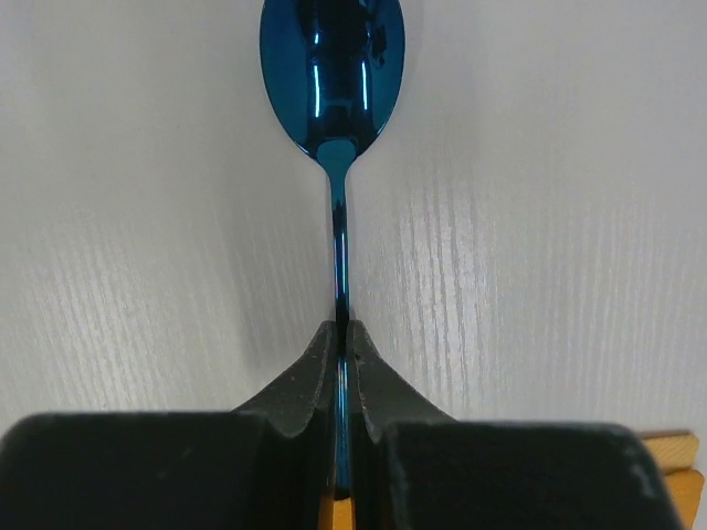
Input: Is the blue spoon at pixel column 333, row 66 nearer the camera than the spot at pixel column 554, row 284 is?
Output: yes
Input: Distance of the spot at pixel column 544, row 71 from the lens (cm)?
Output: ~13.6 centimetres
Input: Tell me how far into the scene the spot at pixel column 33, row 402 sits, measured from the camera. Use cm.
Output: ~14.8 centimetres
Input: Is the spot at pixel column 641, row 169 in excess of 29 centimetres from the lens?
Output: no
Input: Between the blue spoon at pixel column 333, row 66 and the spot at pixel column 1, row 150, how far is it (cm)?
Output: ~10.2 centimetres
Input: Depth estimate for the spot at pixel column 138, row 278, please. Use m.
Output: ~0.141 metres
